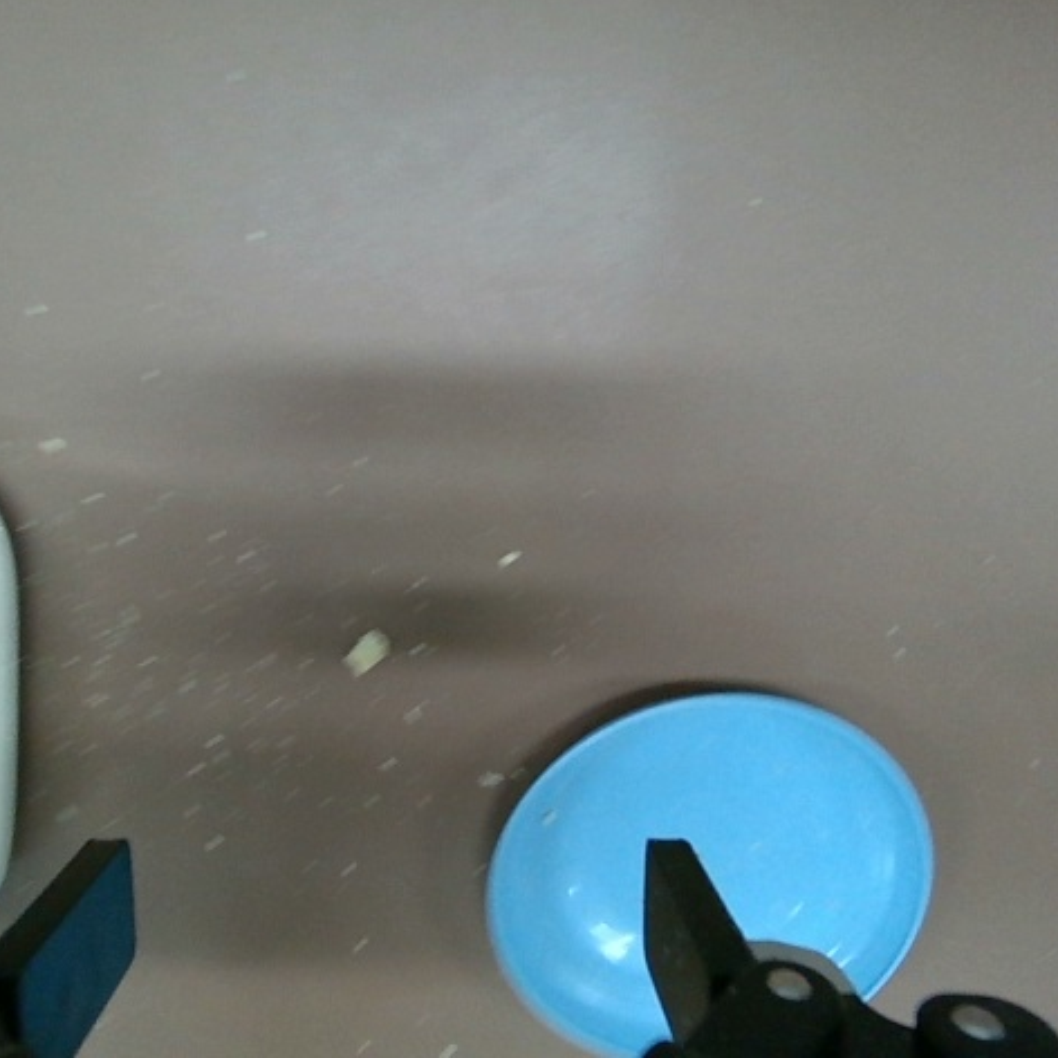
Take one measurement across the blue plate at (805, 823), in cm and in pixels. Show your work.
Real span ≈ 20.0 cm
Opposite edges: (489, 921), (921, 810)
Span in pixels = √((921 - 489)² + (921 - 810)²) = 446 px
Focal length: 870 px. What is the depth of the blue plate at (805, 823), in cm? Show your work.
Distance = focal length × real span / span in pixels = 870 × 20.0 / 446 = 39.0 cm
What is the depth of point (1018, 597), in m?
0.380
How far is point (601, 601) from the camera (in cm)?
38.0
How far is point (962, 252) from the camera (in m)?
0.341
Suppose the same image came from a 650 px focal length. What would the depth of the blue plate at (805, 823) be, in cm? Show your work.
Distance = focal length × real span / span in pixels = 650 × 20.0 / 446 = 29.1 cm
